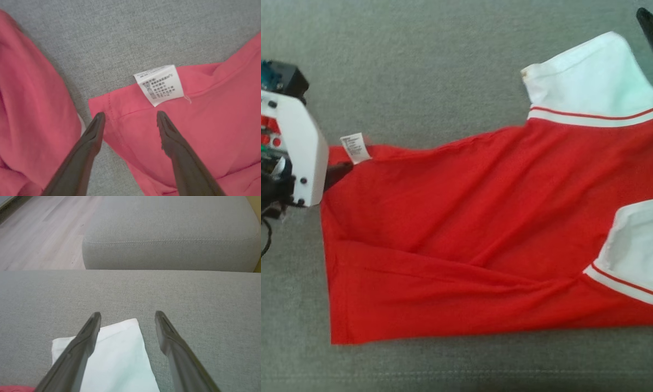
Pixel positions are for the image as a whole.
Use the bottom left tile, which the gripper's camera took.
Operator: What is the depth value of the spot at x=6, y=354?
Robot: 0.207 metres
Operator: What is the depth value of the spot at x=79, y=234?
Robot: 1.187 metres
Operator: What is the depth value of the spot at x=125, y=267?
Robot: 0.458 metres
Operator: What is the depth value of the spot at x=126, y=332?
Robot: 0.188 metres
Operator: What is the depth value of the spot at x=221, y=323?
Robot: 0.190 metres
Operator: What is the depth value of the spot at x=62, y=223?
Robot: 1.393 metres
